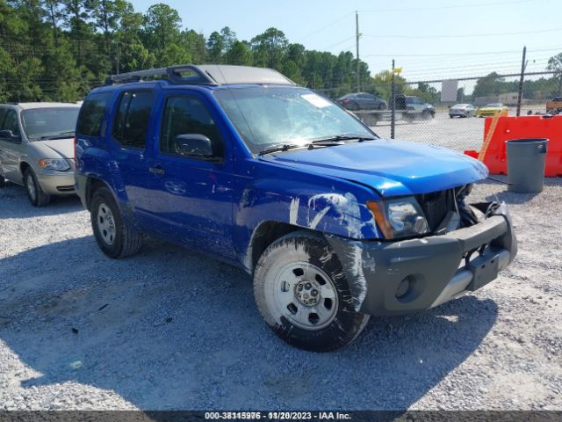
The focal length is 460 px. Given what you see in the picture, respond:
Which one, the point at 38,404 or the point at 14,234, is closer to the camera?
the point at 38,404

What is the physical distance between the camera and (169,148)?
167 inches

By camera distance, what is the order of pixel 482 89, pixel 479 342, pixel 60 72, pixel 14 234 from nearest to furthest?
pixel 479 342 → pixel 14 234 → pixel 482 89 → pixel 60 72

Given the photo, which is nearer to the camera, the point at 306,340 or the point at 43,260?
the point at 306,340

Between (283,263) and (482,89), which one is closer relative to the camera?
(283,263)

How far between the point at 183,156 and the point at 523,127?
7.56m

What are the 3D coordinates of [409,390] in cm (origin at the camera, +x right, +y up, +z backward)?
(80, -111, -288)

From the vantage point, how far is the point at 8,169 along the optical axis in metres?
9.21

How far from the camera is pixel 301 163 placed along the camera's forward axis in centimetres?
330

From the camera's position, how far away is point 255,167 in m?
3.42

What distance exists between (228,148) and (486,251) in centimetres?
208

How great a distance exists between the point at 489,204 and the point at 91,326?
11.3ft

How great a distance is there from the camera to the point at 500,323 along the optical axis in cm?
362

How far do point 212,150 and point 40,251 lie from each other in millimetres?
3535

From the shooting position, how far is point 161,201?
4.37 meters

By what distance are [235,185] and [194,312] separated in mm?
1237

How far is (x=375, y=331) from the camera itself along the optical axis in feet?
11.7

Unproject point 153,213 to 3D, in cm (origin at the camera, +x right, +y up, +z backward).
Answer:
(-125, -2, -453)

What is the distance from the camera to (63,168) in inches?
313

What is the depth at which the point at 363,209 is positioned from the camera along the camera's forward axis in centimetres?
282

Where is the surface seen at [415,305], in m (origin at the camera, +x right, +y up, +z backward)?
(0.85, -0.60, -2.94)

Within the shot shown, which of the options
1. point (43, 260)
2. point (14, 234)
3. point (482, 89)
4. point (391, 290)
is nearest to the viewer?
point (391, 290)

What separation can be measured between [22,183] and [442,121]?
2265 centimetres
